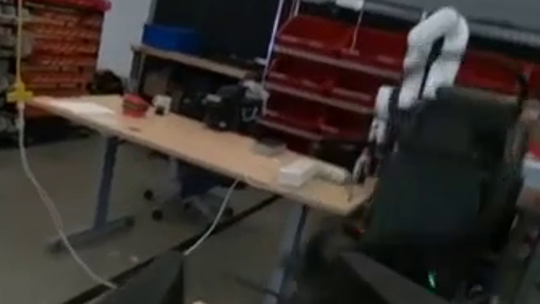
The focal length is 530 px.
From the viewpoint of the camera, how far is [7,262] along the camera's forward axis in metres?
2.559

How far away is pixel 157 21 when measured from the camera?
5618 millimetres

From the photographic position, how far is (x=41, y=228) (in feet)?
9.923

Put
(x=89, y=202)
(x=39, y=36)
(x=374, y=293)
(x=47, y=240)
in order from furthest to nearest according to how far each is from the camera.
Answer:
1. (x=39, y=36)
2. (x=89, y=202)
3. (x=47, y=240)
4. (x=374, y=293)

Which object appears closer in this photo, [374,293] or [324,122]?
[374,293]

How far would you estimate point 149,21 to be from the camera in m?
5.623

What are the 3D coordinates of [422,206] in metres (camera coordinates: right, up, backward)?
(0.095, -0.035, -0.339)

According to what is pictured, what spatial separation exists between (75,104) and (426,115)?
279.9 cm

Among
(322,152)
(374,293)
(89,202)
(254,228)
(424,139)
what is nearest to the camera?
(374,293)

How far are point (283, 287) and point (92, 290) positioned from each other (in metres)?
0.996

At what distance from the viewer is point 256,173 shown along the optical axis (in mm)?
2397

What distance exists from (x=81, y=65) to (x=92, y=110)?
8.871 feet

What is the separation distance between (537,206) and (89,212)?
2.632 metres

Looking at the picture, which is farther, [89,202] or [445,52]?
[89,202]

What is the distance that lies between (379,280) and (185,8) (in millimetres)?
5757

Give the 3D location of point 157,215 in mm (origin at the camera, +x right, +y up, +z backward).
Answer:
(-808, -457, -3667)

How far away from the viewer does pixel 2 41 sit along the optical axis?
13.656 ft

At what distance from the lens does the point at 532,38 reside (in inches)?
194.60

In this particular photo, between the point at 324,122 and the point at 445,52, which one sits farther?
the point at 324,122

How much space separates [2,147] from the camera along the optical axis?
4.269 metres

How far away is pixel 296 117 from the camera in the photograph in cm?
522.6

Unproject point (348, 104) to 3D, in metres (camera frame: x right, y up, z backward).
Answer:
(0.729, 0.445, -5.118)

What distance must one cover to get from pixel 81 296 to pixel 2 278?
0.396 m
